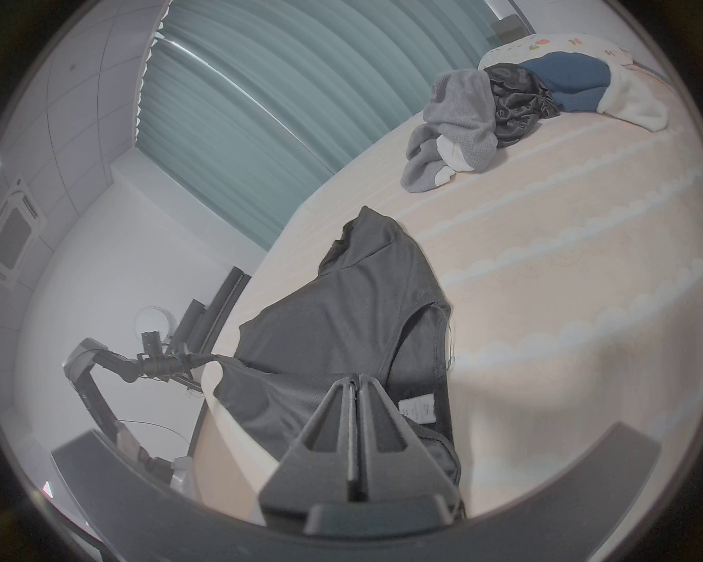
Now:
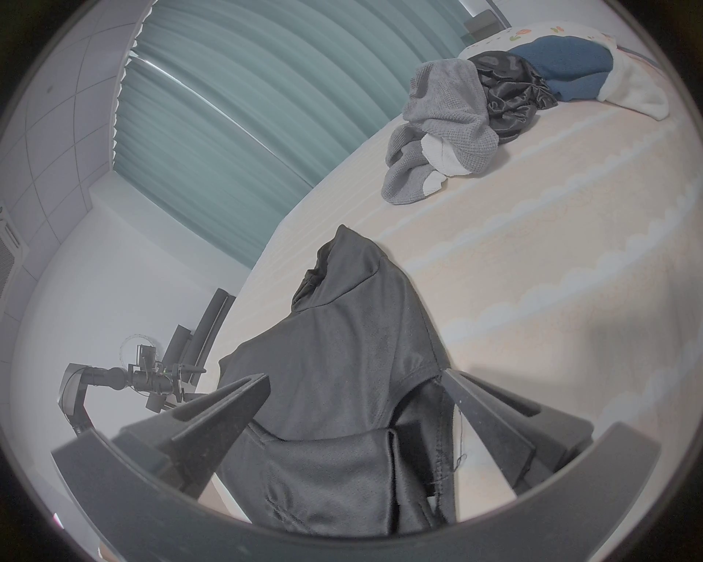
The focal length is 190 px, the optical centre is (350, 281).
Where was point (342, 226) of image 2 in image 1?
[365, 207]
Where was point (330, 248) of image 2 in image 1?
[354, 225]
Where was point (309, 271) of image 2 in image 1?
[336, 241]
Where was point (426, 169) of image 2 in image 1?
[439, 164]
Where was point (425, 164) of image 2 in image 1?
[439, 159]
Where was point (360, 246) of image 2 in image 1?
[381, 222]
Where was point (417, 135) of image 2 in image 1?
[434, 134]
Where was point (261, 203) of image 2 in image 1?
[282, 187]
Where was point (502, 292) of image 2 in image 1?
[484, 253]
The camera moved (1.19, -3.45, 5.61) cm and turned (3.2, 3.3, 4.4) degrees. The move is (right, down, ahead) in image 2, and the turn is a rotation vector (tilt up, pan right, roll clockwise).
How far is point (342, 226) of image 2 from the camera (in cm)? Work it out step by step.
Same point in image 1: (365, 207)
Lens distortion: small
Corrected for the turn = (365, 207) rotated by (-3.2, -3.3, -4.4) degrees = (349, 219)
Shift in x = 349 - 342 = 7 px, too small to triangulate
Estimated depth: about 33.1 cm
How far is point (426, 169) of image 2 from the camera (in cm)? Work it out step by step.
Same point in image 1: (439, 164)
Lens distortion: too large to triangulate
Estimated depth: about 23.3 cm
